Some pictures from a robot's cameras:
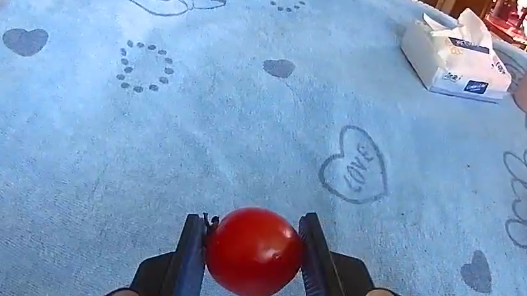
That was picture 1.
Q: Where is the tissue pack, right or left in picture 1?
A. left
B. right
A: B
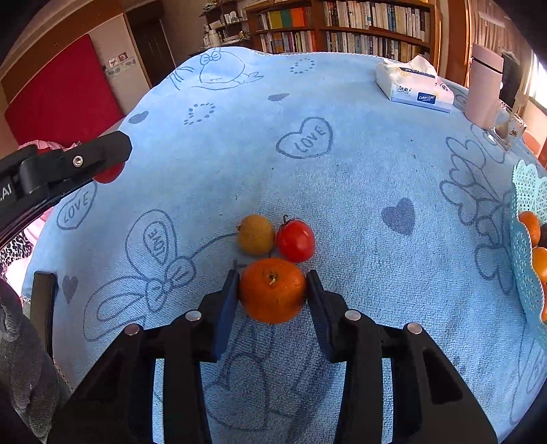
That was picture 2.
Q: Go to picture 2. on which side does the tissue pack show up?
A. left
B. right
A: B
